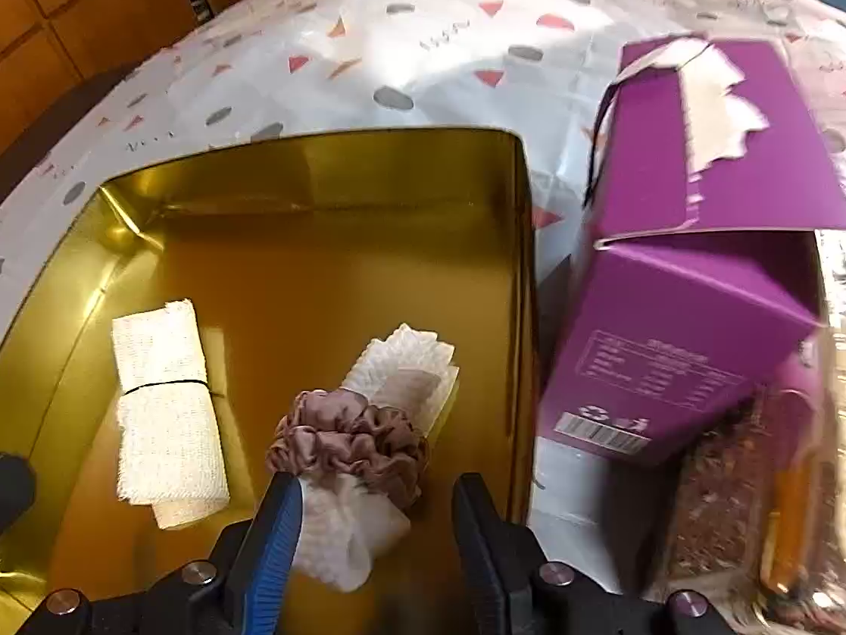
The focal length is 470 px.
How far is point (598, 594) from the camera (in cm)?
6.8
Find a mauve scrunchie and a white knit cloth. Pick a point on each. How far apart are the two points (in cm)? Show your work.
Mauve scrunchie: pixel (329, 430), depth ≈ 15.3 cm
White knit cloth: pixel (169, 461), depth ≈ 17.4 cm
Offset in the image plane ≈ 7.1 cm
Depth offset = 17.4 - 15.3 = 2.1 cm
Distance = sqrt(offset in the image plane^2 + depth offset^2) = sqrt(7.1^2 + 2.1^2) = 7.4 cm
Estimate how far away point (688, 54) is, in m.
0.088
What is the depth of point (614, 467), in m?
0.167
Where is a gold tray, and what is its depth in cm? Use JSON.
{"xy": [304, 248], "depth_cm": 25.5}
